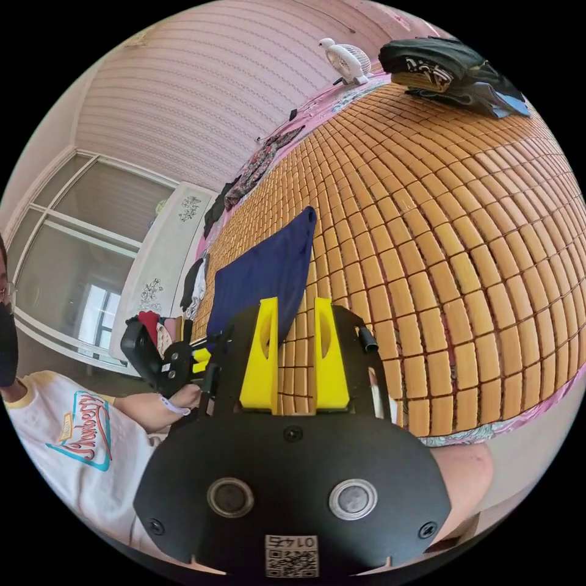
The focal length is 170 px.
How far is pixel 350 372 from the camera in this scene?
0.068 metres

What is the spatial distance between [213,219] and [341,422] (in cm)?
147.6

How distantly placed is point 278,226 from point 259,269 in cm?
11.0

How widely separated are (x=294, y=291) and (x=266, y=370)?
17.9 centimetres

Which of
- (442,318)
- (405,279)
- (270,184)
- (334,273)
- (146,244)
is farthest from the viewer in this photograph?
(146,244)

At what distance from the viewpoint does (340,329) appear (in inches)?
3.42

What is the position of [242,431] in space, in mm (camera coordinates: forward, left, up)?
(44, 16, -42)

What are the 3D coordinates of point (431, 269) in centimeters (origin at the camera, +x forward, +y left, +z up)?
(12.4, -12.3, 2.7)

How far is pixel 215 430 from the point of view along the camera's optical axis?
0.043m

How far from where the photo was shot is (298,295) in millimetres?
238

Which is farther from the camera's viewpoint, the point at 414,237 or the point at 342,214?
the point at 342,214

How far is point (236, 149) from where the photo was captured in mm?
1170

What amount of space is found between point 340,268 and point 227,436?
0.643ft

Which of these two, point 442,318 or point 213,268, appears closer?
point 442,318

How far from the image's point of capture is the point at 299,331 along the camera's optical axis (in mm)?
226

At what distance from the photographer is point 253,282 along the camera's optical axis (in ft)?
1.135

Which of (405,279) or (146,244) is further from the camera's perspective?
(146,244)

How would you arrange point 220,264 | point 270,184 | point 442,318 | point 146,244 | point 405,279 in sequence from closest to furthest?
1. point 442,318
2. point 405,279
3. point 270,184
4. point 220,264
5. point 146,244

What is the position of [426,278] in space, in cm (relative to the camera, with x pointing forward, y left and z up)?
(12.6, -11.9, 1.9)

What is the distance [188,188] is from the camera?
1365 millimetres

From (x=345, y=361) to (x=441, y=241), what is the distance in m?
0.148

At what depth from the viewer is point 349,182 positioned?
0.764 ft

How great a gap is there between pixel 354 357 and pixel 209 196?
202.1 centimetres
